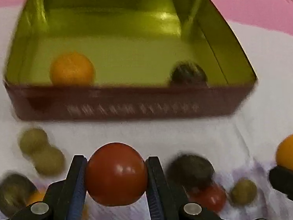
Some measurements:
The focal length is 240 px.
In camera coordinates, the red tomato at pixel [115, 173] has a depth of 10 centimeters.
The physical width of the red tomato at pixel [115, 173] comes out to 3 centimeters.
